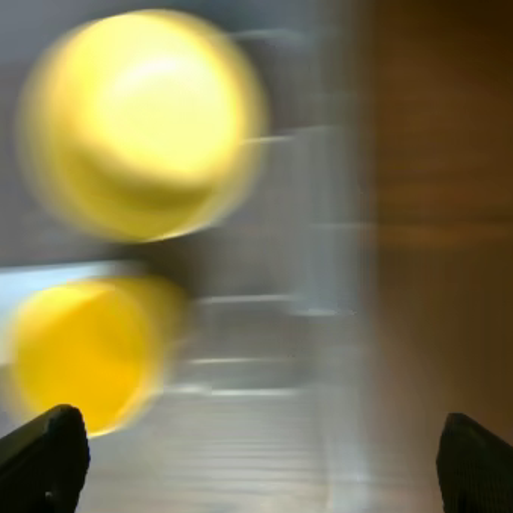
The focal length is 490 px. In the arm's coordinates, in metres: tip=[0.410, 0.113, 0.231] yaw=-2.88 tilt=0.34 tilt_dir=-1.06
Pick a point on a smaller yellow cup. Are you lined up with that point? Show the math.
Smaller yellow cup: pixel (87, 351)
Spot straight below the gripper: (289, 286)
Offset right in the picture ≈ -0.103 m
Offset up in the picture ≈ -0.024 m
Picture right, in the arm's axes = (cos(yaw), sin(yaw)) = (cos(-2.88), sin(-2.88)) = (-0.966, -0.259)
Picture up, in the arm's axes = (-sin(yaw), cos(yaw)) = (0.259, -0.966)
Move = offset right × picture right + offset up × picture up = -0.103 × (-0.966, -0.259) + (-0.024) × (0.259, -0.966) = (0.093, 0.050) m
New position = tip + move = (0.410, 0.113) + (0.093, 0.050) = (0.503, 0.163) m
Length of the move = √(0.093² + 0.050²) = 0.106 m
Lined up (within 0.02 m)? 0.106 ≥ 0.02, so no
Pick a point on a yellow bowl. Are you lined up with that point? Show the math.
Yellow bowl: pixel (143, 121)
Spot straight below the gripper: (289, 286)
Offset right in the picture ≈ -0.091 m
Offset up in the picture ≈ 0.105 m
Picture right, in the arm's axes = (cos(yaw), sin(yaw)) = (cos(-2.88), sin(-2.88)) = (-0.966, -0.259)
Picture up, in the arm's axes = (-sin(yaw), cos(yaw)) = (0.259, -0.966)
Move = offset right × picture right + offset up × picture up = -0.091 × (-0.966, -0.259) + 0.105 × (0.259, -0.966) = (0.115, -0.078) m
New position = tip + move = (0.410, 0.113) + (0.115, -0.078) = (0.525, 0.035) m
Length of the move = √(0.115² + (-0.078)²) = 0.139 m
Lined up (within 0.02 m)? 0.139 ≥ 0.02, so no
